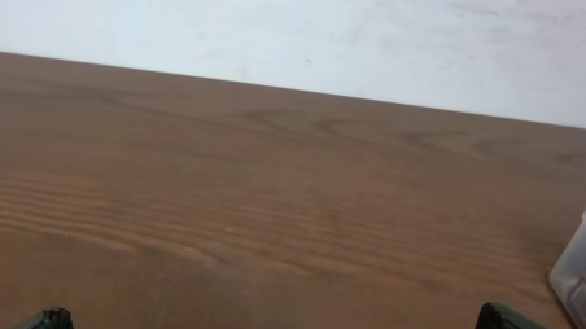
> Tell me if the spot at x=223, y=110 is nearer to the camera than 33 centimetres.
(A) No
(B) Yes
(A) No
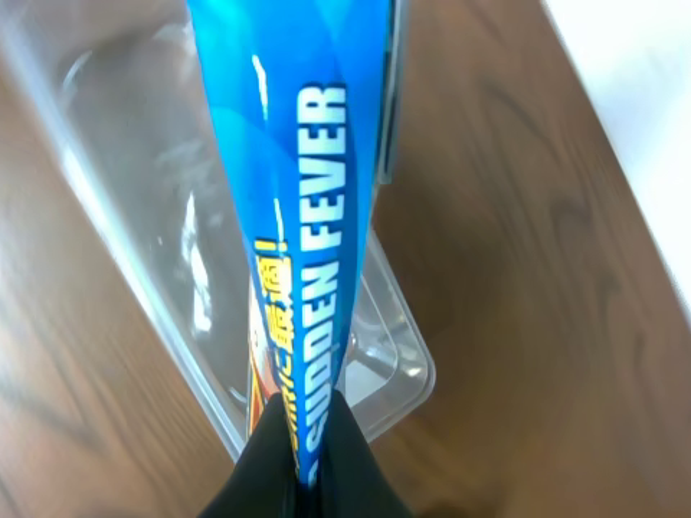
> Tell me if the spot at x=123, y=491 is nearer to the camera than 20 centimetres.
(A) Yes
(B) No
(B) No
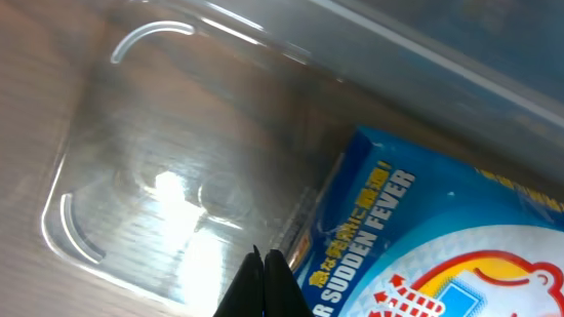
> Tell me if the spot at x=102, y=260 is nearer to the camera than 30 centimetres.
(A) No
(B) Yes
(B) Yes
